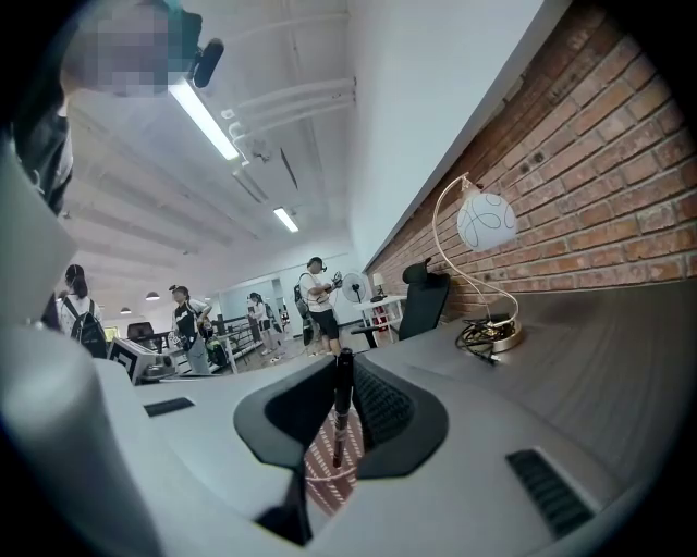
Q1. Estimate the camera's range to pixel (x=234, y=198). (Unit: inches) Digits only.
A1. 115.7

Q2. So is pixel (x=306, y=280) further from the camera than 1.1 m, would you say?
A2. yes

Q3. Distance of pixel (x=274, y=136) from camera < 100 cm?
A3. no

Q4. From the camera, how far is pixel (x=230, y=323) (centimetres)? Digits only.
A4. 428.4

